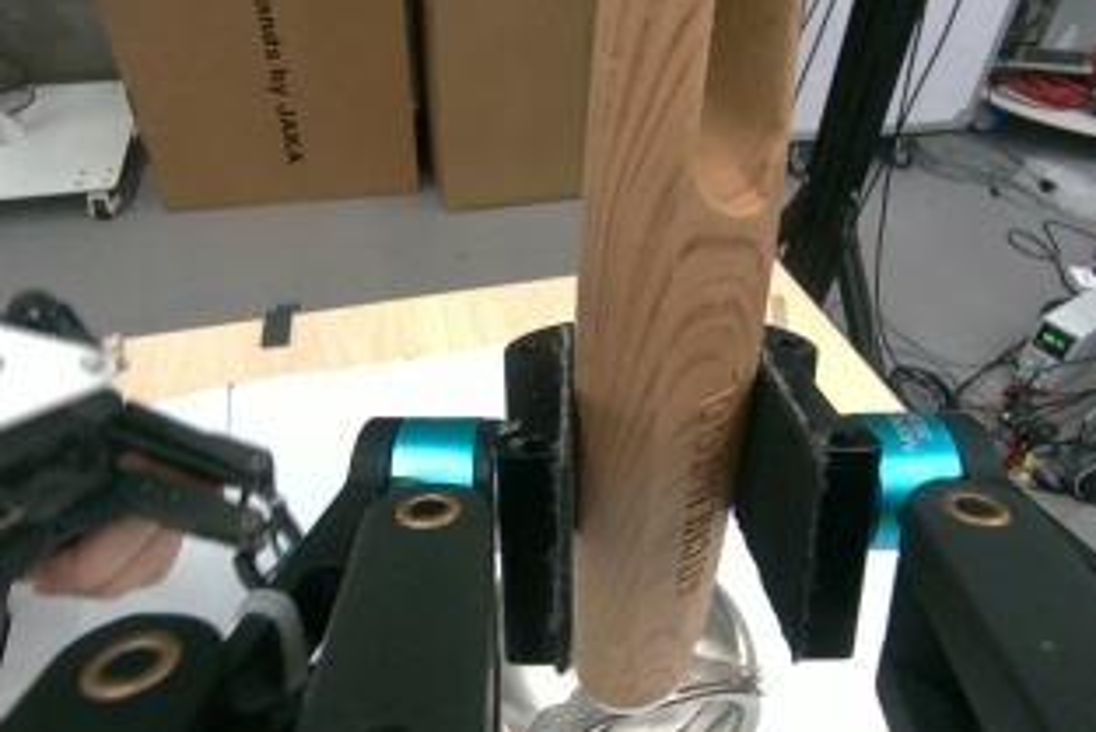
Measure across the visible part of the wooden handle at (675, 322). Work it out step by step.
True size ≈ 2.1 cm
Edges: (580, 314), (762, 330)
Size in pixels = sqrt((762 - 580)^2 + (330 - 314)^2) = 183 px
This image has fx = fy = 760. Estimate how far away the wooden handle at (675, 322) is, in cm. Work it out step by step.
Distance from the camera = focal length * true size / size in pixels = 760 * 2.1 / 183 = 8.7 cm
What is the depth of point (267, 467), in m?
0.267
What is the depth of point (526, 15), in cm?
168.6
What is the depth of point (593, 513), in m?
0.103
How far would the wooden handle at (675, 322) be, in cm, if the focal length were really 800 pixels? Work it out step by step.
Distance from the camera = focal length * true size / size in pixels = 800 * 2.1 / 183 = 9.2 cm
